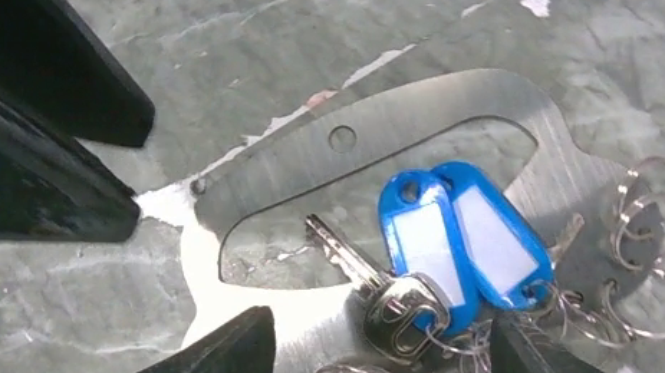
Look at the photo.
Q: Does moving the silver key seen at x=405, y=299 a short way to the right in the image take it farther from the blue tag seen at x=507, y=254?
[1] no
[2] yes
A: 1
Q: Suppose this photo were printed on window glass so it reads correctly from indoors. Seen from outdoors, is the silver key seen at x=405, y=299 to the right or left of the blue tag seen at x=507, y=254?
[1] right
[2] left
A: 1
